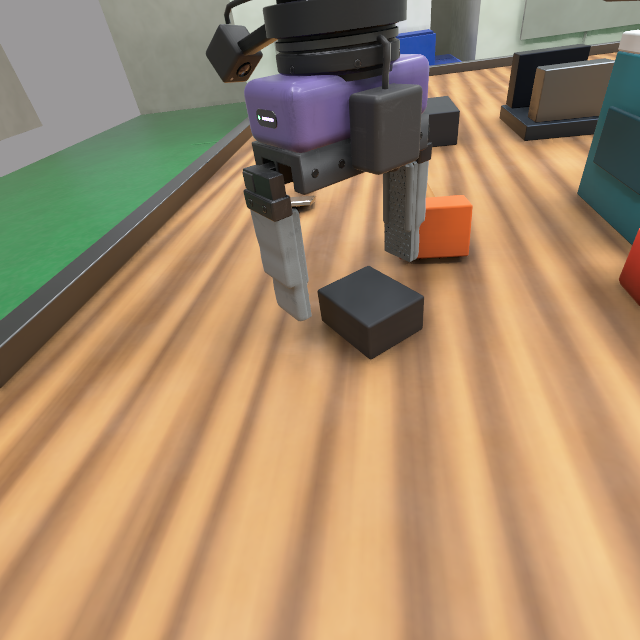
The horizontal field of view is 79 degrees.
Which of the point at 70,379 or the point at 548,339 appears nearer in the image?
the point at 548,339

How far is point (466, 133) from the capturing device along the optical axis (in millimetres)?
662

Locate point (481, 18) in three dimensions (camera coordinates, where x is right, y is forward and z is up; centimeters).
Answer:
(154.4, 369.6, 288.2)

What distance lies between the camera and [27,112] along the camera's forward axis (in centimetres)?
751.8

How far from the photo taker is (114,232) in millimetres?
438

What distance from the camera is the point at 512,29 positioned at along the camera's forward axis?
12.202ft

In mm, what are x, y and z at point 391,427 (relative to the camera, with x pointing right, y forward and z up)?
(40, 218, -61)

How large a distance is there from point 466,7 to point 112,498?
5598mm

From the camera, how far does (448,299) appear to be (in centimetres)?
30.4

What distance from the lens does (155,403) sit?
256mm

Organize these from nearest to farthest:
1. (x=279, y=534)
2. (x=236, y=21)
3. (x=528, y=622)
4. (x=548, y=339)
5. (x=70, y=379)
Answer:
(x=528, y=622)
(x=279, y=534)
(x=548, y=339)
(x=70, y=379)
(x=236, y=21)

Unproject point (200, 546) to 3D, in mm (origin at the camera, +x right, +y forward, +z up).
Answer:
(-56, 180, -106)

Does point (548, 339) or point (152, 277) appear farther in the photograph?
point (152, 277)

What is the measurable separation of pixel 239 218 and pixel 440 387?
1.155ft

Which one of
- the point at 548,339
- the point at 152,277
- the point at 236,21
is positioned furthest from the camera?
the point at 236,21

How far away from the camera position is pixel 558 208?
40.2 centimetres

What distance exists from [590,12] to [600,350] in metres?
4.909

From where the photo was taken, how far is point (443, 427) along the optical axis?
0.702 feet

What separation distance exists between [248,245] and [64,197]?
4.050m

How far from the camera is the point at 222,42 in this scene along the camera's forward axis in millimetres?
236

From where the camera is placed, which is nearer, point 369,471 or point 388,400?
point 369,471

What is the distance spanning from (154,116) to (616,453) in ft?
27.207

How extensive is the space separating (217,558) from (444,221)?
28.7 cm
